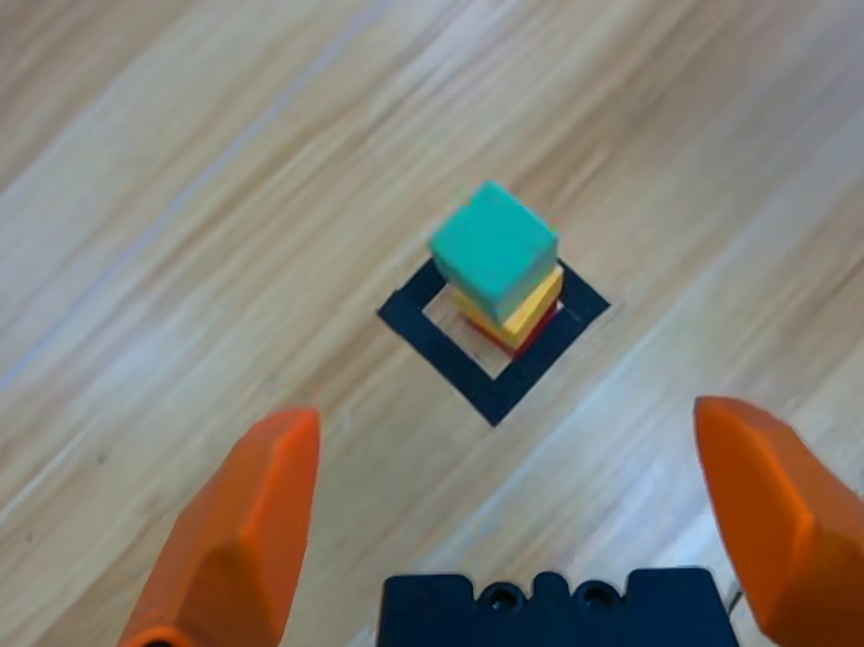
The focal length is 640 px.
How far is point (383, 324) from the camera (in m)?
0.395
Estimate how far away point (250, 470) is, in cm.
10.9
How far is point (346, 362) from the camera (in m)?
0.394
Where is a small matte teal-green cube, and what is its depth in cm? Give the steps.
Pixel: (494, 250)
Edges: (455, 214), (534, 287)
Span in pixels = √((534 − 455)² + (287 − 214)²) = 108 px
Actual span ≈ 4.8 cm
Distance from the camera = focal length × actual span / span in pixels = 640 × 4.8 / 108 = 28.4 cm
